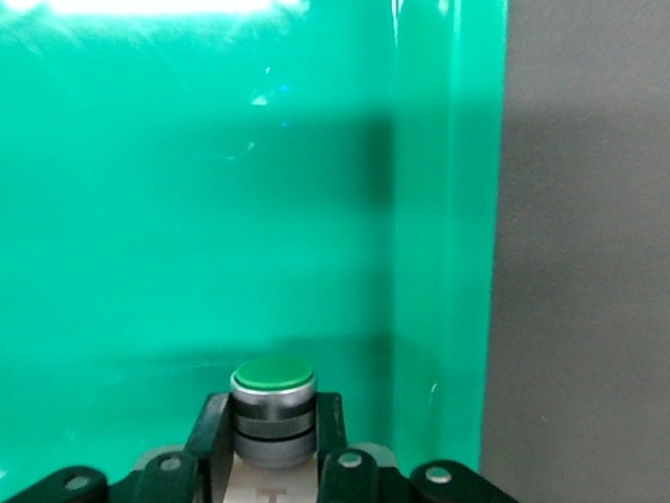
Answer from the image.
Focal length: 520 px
* **measured depth of point (504, 277):** 18.7 cm
* **measured depth of the green button @ (273, 395):** 14.2 cm
* **measured depth of point (197, 143):** 16.5 cm
* **measured depth of point (199, 195):** 17.1 cm
* **measured depth of point (635, 238):** 18.5 cm
* **measured depth of point (435, 492):** 10.7 cm
* **depth reading for point (646, 122):** 17.1 cm
